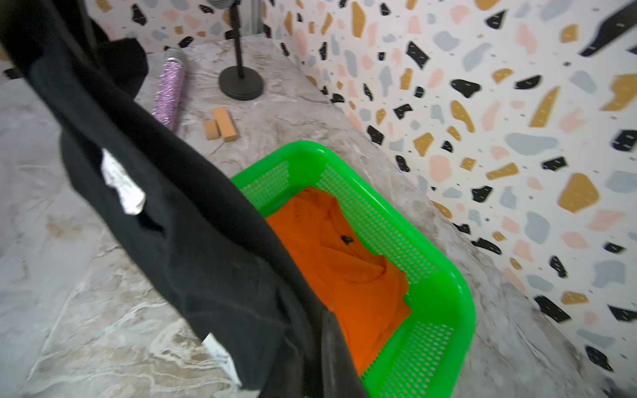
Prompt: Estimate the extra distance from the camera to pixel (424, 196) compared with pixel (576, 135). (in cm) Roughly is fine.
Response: Approximately 21 cm.

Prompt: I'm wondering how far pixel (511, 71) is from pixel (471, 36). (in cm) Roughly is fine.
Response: Approximately 8 cm.

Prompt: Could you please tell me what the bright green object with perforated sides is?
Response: It is a plastic basket.

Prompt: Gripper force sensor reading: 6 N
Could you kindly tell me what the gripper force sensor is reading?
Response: The gripper force sensor is reading 6 N.

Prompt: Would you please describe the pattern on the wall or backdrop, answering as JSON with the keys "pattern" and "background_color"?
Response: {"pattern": "terrazzo-like irregular chips", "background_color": "white"}

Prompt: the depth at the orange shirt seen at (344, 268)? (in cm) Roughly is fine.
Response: Approximately 37 cm.

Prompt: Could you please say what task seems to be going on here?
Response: The gripper seems to be moving dark clothing into or out of a basket.

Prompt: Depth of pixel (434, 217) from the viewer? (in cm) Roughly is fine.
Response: Approximately 50 cm.

